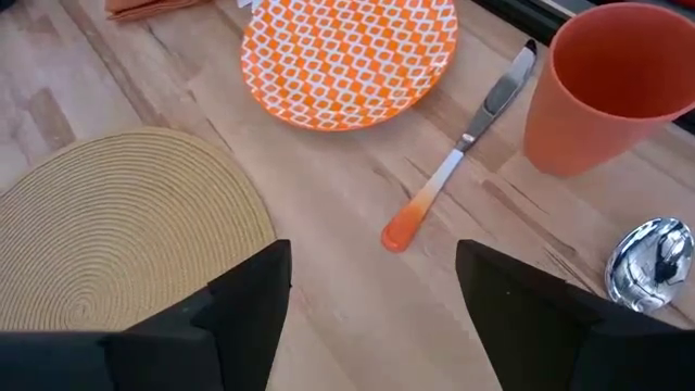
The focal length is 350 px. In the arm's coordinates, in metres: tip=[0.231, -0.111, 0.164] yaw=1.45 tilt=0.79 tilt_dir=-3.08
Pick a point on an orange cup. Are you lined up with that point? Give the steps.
Orange cup: pixel (608, 88)
Where the gripper would land if it went straight down: (401, 310)
Offset right in the image ≈ 0.151 m
Offset up in the image ≈ 0.135 m
Image right, in the arm's axes = (cos(yaw), sin(yaw)) = (cos(1.45), sin(1.45)) = (0.121, 0.993)
Image up, in the arm's axes = (-sin(yaw), cos(yaw)) = (-0.993, 0.121)
Move = offset right × image right + offset up × image up = 0.151 × (0.121, 0.993) + 0.135 × (-0.993, 0.121) = (-0.116, 0.166) m
Goal = tip + move = (0.231, -0.111) + (-0.116, 0.166) = (0.115, 0.055) m
Distance to move = √((-0.116)² + 0.166²) = 0.203 m
Lined up (within 0.02 m)? 0.203 ≥ 0.02, so no
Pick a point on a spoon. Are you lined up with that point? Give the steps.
Spoon: pixel (652, 261)
Where the gripper would land if it went straight down: (401, 310)
Offset right in the image ≈ 0.160 m
Offset up in the image ≈ 0.024 m
Image right, in the arm's axes = (cos(yaw), sin(yaw)) = (cos(1.45), sin(1.45)) = (0.121, 0.993)
Image up, in the arm's axes = (-sin(yaw), cos(yaw)) = (-0.993, 0.121)
Move = offset right × image right + offset up × image up = 0.160 × (0.121, 0.993) + 0.024 × (-0.993, 0.121) = (-0.004, 0.162) m
Goal = tip + move = (0.231, -0.111) + (-0.004, 0.162) = (0.227, 0.051) m
Distance to move = √((-0.004)² + 0.162²) = 0.162 m
Lined up (within 0.02 m)? 0.162 ≥ 0.02, so no
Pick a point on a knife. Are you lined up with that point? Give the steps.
Knife: pixel (467, 141)
Where the gripper would land if it went straight down: (401, 310)
Offset right in the image ≈ 0.063 m
Offset up in the image ≈ 0.134 m
Image right, in the arm's axes = (cos(yaw), sin(yaw)) = (cos(1.45), sin(1.45)) = (0.121, 0.993)
Image up, in the arm's axes = (-sin(yaw), cos(yaw)) = (-0.993, 0.121)
Move = offset right × image right + offset up × image up = 0.063 × (0.121, 0.993) + 0.134 × (-0.993, 0.121) = (-0.125, 0.079) m
Goal = tip + move = (0.231, -0.111) + (-0.125, 0.079) = (0.106, -0.032) m
Distance to move = √((-0.125)² + 0.079²) = 0.148 m
Lined up (within 0.02 m)? 0.148 ≥ 0.02, so no
